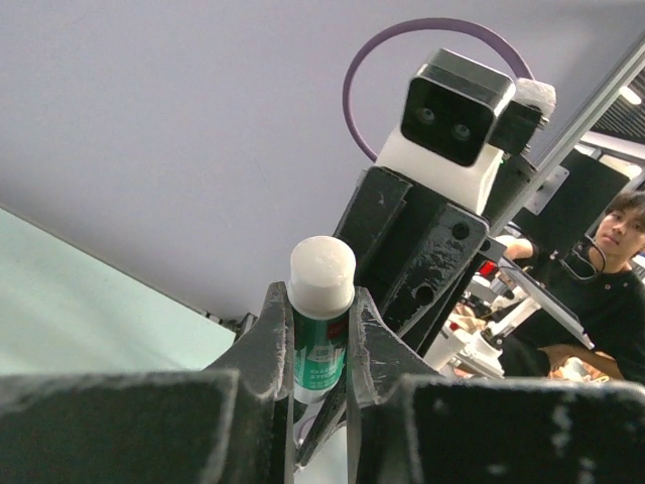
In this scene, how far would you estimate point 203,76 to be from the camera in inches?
30.24

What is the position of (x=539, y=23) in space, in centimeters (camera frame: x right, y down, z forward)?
(37.3, -37.5, 72.9)

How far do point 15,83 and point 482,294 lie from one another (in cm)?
108.1

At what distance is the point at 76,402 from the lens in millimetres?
33

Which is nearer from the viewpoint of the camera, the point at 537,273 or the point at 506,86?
the point at 506,86

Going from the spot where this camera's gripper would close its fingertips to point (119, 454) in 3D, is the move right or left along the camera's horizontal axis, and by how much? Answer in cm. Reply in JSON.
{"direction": "left", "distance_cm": 1.6}

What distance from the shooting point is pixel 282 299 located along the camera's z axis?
0.12 m

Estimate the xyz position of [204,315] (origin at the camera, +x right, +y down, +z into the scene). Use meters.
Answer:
(-0.253, 0.156, 0.931)

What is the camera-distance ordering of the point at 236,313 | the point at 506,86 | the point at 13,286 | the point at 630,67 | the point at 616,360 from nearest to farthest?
1. the point at 506,86
2. the point at 13,286
3. the point at 630,67
4. the point at 236,313
5. the point at 616,360

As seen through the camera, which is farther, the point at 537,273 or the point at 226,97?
the point at 537,273

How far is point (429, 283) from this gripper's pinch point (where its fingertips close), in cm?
6.4

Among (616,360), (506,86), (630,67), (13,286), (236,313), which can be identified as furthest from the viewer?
(616,360)

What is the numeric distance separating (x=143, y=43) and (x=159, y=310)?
1.547ft

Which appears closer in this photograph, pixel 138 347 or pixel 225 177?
pixel 138 347

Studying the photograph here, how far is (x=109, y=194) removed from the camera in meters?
0.85

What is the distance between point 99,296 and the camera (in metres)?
0.75

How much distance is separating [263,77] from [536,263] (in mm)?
710

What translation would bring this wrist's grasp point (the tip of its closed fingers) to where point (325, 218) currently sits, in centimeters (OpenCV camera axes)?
(0.3, -6.7, 72.3)

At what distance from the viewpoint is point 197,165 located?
83.0cm

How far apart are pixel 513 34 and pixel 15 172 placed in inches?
37.41

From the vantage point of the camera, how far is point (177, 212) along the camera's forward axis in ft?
2.84

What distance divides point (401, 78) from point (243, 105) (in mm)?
287

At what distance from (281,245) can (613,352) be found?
4.080 feet

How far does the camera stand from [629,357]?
1.39 metres

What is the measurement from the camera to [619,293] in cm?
143.0

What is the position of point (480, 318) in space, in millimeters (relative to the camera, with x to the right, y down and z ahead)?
(526, 254, 1431)

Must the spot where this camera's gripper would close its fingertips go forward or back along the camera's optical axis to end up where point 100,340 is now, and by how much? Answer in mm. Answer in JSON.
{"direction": "forward", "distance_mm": 525}
